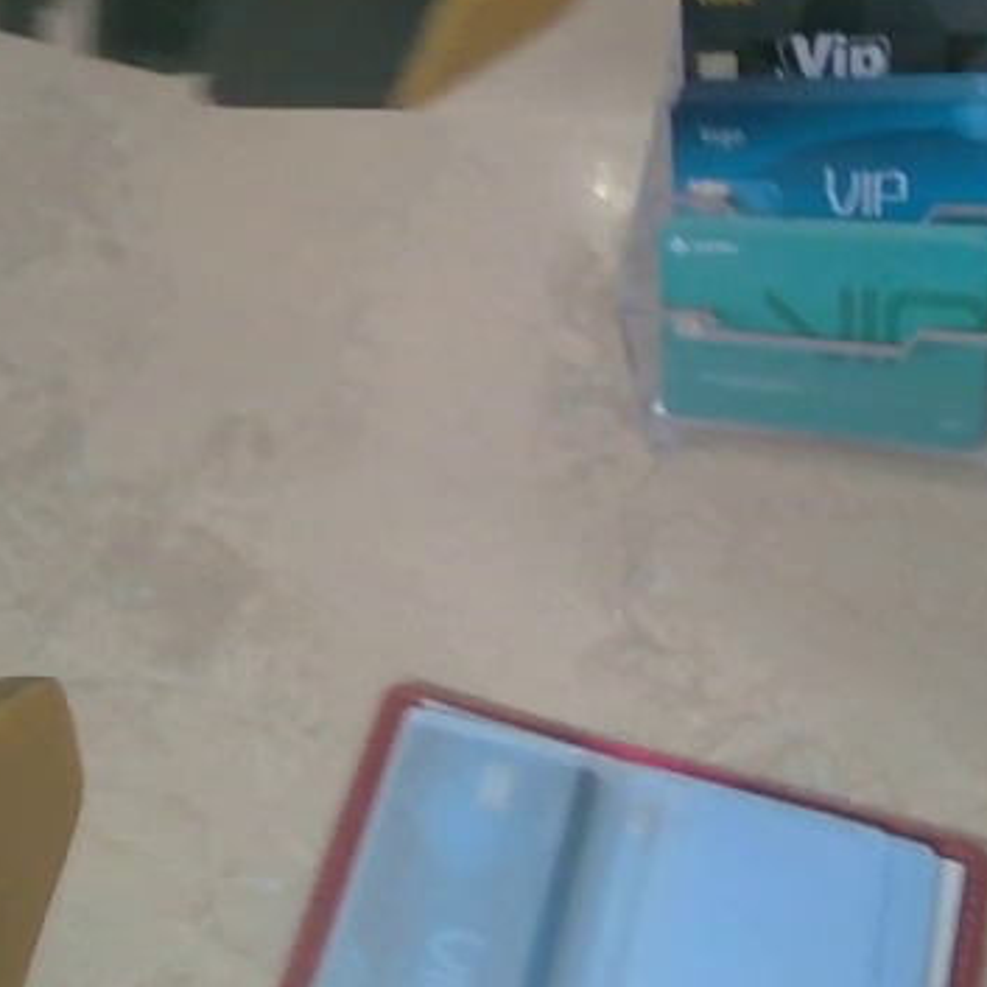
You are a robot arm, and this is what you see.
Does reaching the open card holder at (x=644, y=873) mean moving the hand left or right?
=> right
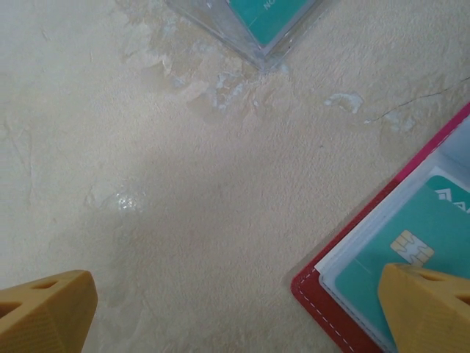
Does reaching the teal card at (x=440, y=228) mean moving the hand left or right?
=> right
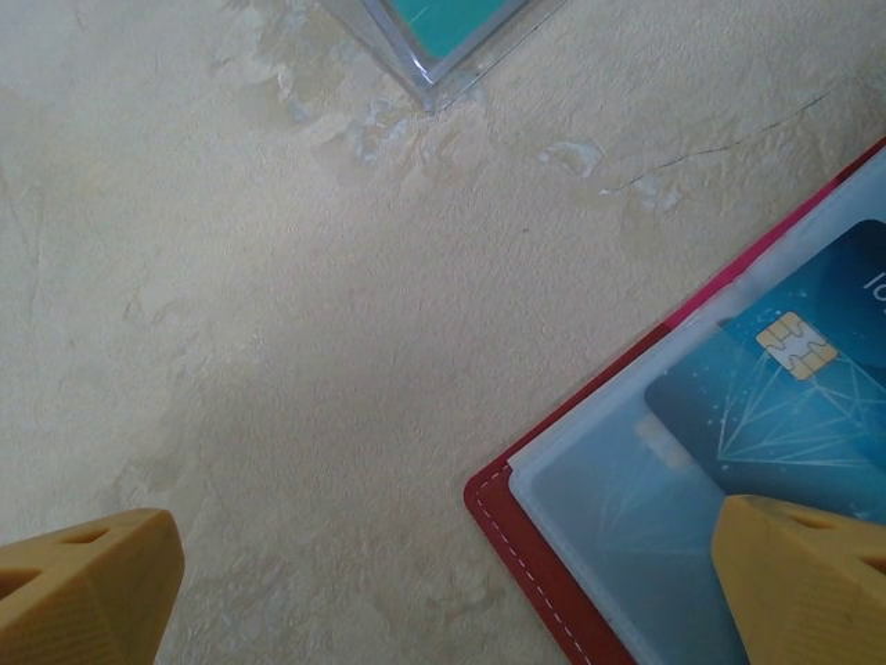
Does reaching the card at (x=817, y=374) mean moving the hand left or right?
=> right
